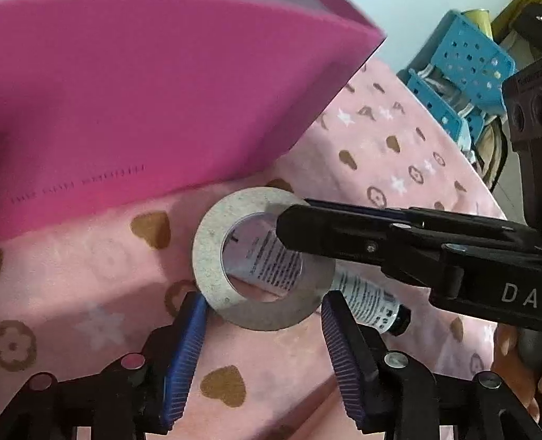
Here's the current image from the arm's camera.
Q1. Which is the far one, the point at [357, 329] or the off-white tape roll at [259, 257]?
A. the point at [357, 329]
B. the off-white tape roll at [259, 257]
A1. B.

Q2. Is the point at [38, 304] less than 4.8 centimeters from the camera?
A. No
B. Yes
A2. A.

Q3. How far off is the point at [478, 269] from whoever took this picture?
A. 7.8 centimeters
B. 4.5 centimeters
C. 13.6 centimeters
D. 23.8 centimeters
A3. A.

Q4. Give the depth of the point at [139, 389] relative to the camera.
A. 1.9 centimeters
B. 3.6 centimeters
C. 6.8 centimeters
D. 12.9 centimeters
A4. C.

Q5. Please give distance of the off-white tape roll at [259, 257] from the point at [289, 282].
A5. 1.8 centimeters

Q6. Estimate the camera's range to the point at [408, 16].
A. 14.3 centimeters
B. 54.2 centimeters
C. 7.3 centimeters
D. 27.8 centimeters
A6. B.

